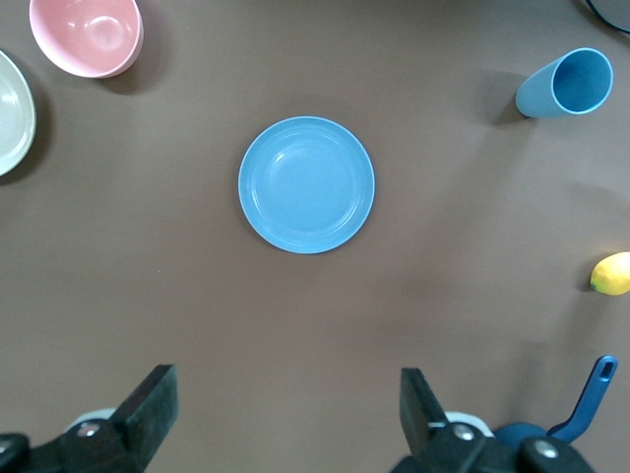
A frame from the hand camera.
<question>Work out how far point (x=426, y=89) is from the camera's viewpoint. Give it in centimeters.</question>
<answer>Around 56.5 cm.</answer>
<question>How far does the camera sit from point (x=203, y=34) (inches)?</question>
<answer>Point (x=203, y=34) sits about 21.3 in away.</answer>
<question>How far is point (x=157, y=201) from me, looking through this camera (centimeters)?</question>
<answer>Estimated at 57.6 cm.</answer>
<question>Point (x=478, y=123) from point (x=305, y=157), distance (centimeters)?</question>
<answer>My estimate is 26.8 cm.</answer>
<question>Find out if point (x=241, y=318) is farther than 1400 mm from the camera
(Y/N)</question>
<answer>N</answer>
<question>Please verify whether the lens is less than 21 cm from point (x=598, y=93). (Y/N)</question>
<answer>N</answer>
